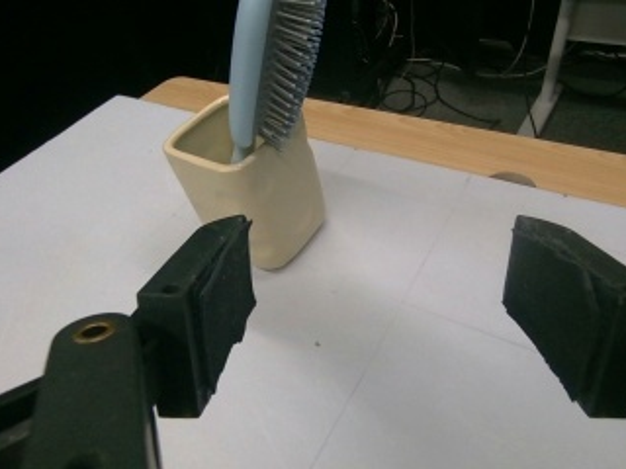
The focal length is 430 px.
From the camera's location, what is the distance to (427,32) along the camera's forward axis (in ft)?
5.898

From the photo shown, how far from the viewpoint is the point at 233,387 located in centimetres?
28.4

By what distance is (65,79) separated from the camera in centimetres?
116.0

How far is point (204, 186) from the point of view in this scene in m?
0.290

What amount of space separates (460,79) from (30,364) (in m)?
1.822

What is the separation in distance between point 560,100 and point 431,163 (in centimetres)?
144.8

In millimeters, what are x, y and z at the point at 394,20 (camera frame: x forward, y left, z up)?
(1807, -353, 926)

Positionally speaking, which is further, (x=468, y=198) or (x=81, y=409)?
(x=468, y=198)

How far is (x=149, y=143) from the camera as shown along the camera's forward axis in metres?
0.525

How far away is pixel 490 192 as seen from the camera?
1.171ft

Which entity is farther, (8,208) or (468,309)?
(8,208)

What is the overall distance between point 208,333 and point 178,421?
23.3 cm

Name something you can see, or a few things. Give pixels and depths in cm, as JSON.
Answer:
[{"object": "cup", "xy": [257, 190], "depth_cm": 28.1}, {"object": "brush", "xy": [268, 67], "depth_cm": 22.6}]

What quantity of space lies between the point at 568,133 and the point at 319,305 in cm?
145.4

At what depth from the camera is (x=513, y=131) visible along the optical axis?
145.8 cm

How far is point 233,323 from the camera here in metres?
0.092

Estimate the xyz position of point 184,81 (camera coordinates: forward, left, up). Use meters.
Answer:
(0.675, 0.197, 0.239)

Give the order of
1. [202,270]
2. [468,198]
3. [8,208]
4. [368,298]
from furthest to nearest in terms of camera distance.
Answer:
[8,208] > [468,198] > [368,298] > [202,270]
